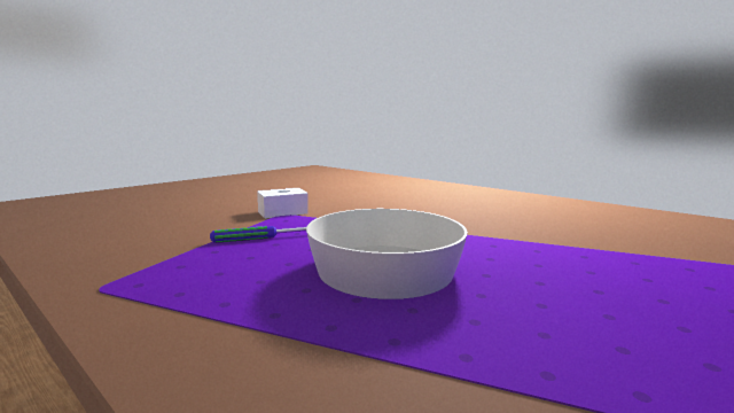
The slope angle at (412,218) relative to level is 80°.
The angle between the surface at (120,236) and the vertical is 90°.
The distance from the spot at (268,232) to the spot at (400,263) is 203 millimeters.
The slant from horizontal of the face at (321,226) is 79°.
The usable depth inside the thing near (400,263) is 38 millimeters.
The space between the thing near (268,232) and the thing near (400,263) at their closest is 58 millimeters.
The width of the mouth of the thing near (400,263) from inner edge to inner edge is 136 millimeters.
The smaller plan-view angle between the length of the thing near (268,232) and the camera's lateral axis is 19°.
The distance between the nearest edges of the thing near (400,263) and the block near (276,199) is 161 millimeters.
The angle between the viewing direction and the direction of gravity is 77°.
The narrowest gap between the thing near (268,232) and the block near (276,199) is 88 millimeters.
